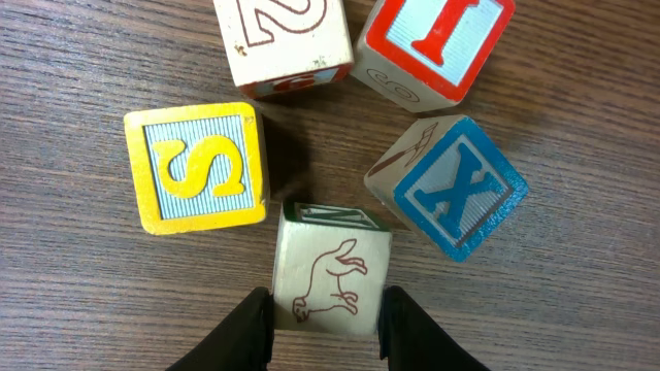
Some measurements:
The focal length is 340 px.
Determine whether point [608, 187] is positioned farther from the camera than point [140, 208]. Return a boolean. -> True
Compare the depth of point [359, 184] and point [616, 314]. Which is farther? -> Point [616, 314].
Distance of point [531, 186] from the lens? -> 0.126 m.
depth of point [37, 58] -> 0.098 m.
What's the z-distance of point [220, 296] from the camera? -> 0.115 m.
